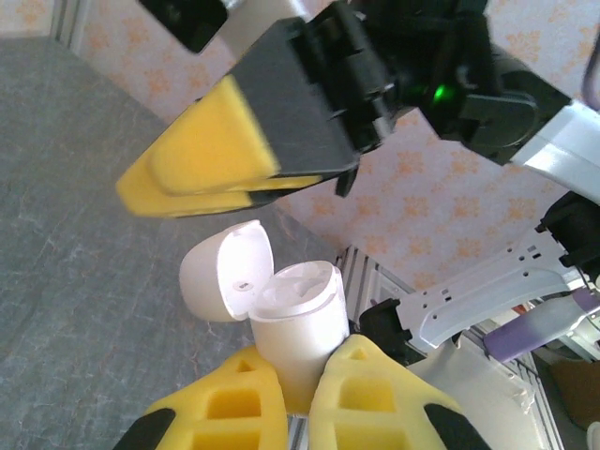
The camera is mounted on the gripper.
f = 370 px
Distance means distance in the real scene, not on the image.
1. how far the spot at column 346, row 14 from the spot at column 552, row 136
0.187 m
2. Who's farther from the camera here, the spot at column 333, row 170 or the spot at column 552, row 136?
The spot at column 552, row 136
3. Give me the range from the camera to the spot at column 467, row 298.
0.425 m
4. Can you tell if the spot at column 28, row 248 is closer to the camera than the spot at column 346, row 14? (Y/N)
N
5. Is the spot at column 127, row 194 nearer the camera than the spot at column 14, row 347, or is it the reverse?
The spot at column 127, row 194
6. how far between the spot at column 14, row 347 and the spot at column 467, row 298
0.474 m
